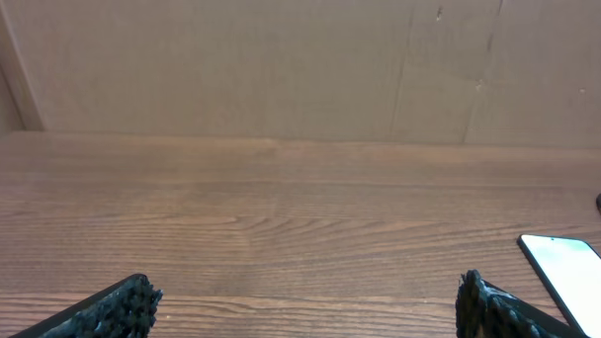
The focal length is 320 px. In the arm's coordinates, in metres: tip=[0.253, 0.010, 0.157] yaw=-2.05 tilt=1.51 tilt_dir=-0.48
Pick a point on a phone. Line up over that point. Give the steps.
Phone: pixel (584, 286)
Going straight down, the gripper lands: below the picture
Gap right in the picture ~ 0.280 m
Gap up in the picture ~ 0.156 m
Picture right, in the arm's axes = (cos(yaw), sin(yaw)) = (cos(-2.05), sin(-2.05)) = (-0.461, -0.887)
Picture up, in the arm's axes = (-sin(yaw), cos(yaw)) = (0.887, -0.461)
Move = gap right * picture right + gap up * picture up = 0.280 * (-0.461, -0.887) + 0.156 * (0.887, -0.461) = (0.009, -0.320) m
Target = tip + move = (0.253, 0.010) + (0.009, -0.320) = (0.262, -0.310) m
Distance to move = sqrt(0.009**2 + (-0.320)**2) = 0.320 m
Lined up already (within 0.02 m)? 0.320 >= 0.02, so no
